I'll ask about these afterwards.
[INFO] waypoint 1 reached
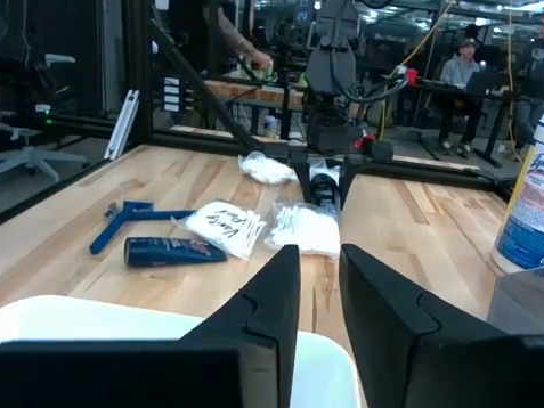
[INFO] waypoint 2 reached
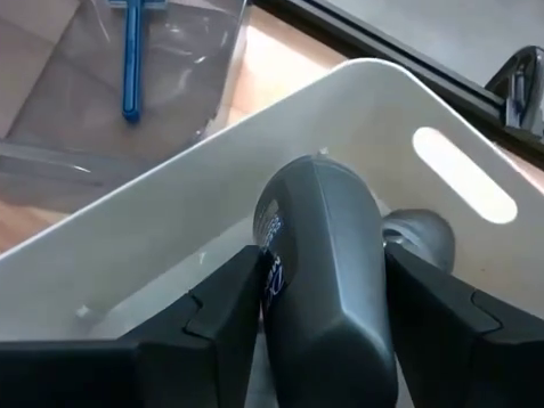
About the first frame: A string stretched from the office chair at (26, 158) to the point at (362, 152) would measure 269.6 cm.
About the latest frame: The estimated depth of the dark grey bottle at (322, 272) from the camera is 6.9 cm.
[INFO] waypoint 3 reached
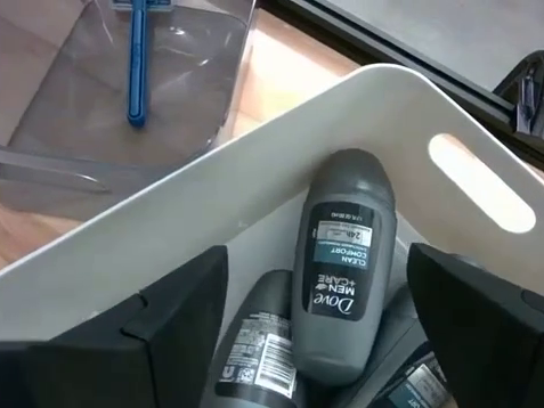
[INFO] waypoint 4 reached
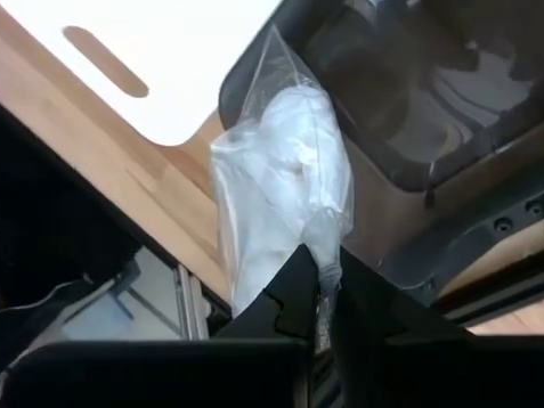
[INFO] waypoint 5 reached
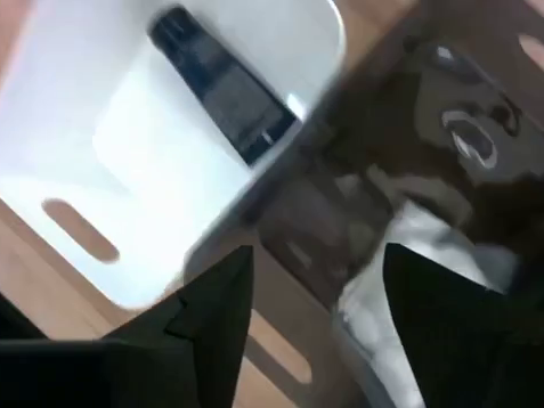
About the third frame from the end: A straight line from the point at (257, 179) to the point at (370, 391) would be 10.0 cm long.
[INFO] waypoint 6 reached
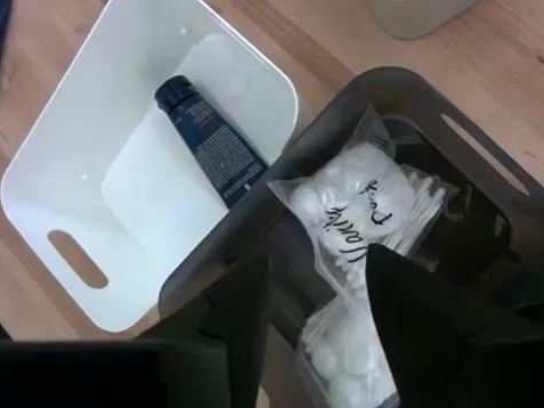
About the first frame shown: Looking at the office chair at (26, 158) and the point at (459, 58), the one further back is the point at (459, 58).
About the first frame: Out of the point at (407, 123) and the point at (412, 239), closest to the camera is the point at (412, 239).
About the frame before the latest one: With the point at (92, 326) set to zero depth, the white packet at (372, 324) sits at -15.1 cm.
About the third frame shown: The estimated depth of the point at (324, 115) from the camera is 16.5 cm.
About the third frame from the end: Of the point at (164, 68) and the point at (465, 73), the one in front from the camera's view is the point at (465, 73).
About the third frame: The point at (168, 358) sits 6.6 cm from the camera.
